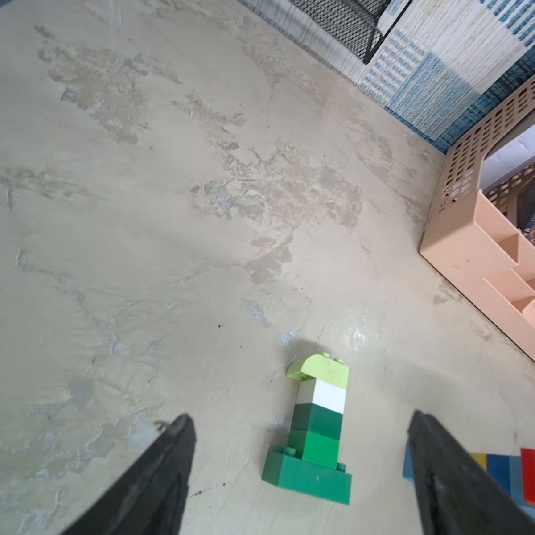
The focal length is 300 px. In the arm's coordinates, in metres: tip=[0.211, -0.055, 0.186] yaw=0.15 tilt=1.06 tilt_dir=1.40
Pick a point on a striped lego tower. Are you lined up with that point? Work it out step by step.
Striped lego tower: pixel (303, 467)
Spot straight below the gripper: (198, 434)
Gap right in the image ~ 0.071 m
Gap up in the image ~ -0.020 m
Image right, in the arm's axes = (cos(yaw), sin(yaw)) = (cos(0.15), sin(0.15)) = (0.989, 0.149)
Image up, in the arm's axes = (-sin(yaw), cos(yaw)) = (-0.149, 0.989)
Move = gap right * image right + gap up * image up = 0.071 * (0.989, 0.149) + (-0.020) * (-0.149, 0.989) = (0.073, -0.009) m
Goal = tip + move = (0.211, -0.055) + (0.073, -0.009) = (0.284, -0.064) m
Length of the move = sqrt(0.073**2 + (-0.009)**2) = 0.074 m
Lined up (within 0.02 m)? 0.074 >= 0.02, so no
